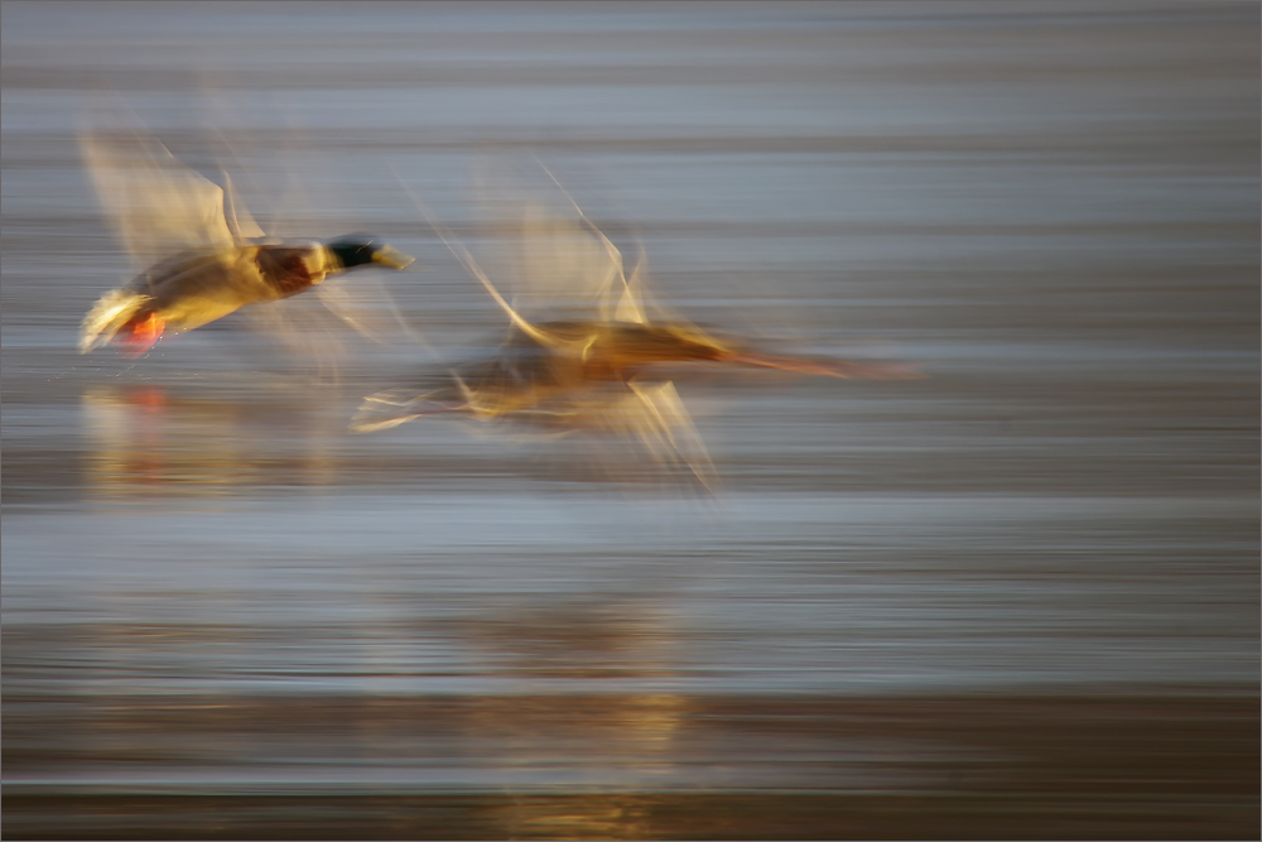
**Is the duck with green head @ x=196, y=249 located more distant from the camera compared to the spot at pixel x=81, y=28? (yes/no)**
No

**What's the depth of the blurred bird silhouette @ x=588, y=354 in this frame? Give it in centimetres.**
224 cm

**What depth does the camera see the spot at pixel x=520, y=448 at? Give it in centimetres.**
241 cm

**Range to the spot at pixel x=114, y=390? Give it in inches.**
97 in

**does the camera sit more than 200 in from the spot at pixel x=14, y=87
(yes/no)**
No

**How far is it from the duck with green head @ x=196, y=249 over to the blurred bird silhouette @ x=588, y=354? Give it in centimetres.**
63 cm

